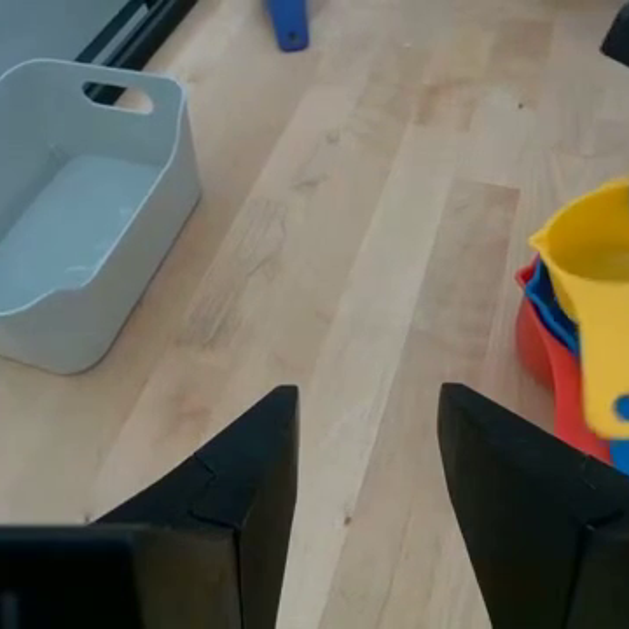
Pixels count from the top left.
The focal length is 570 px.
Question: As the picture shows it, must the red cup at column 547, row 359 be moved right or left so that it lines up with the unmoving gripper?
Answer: left

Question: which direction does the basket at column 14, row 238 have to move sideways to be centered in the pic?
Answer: right

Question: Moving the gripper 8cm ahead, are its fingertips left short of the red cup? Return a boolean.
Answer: true

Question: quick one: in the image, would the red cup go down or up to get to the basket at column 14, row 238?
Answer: up

